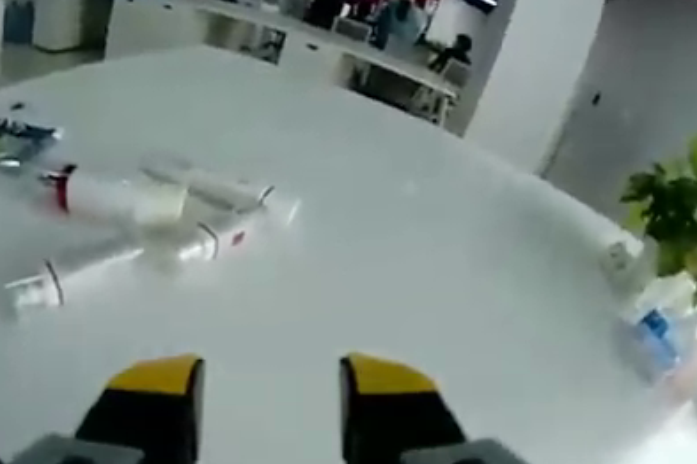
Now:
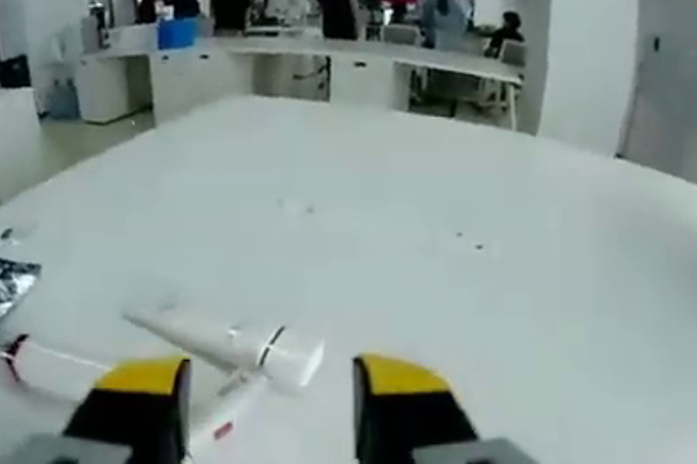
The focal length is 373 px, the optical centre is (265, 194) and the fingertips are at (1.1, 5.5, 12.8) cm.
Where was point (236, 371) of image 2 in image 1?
[236, 207]
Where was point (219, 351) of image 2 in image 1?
[223, 194]
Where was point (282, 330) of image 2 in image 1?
[272, 188]
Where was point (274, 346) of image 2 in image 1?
[267, 196]
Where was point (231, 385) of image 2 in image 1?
[229, 215]
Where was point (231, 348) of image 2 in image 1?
[235, 191]
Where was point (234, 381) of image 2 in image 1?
[233, 213]
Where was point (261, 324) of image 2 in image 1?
[256, 183]
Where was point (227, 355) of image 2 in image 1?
[231, 196]
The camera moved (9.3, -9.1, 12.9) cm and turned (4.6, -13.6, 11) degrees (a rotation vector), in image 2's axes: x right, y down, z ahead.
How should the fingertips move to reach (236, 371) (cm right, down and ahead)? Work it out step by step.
Match in image 1: (236, 207)
Lens distortion: too large to triangulate
Estimated depth ≈ 24.7 cm
Right of the camera ≈ -2.1 cm
Down from the camera ≈ 12.8 cm
Offset = (right, down, depth) − fingertips = (-2.1, 12.8, 24.7) − (1.1, 5.5, 12.8) = (-3.2, 7.3, 11.9) cm
Between the fingers? no
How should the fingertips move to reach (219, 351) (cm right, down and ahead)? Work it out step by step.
Match in image 1: (223, 194)
Lens distortion: too large to triangulate
Estimated depth ≈ 27.6 cm
Right of the camera ≈ -3.7 cm
Down from the camera ≈ 12.5 cm
Offset = (right, down, depth) − fingertips = (-3.7, 12.5, 27.6) − (1.1, 5.5, 12.8) = (-4.8, 7.0, 14.8) cm
Between the fingers? no
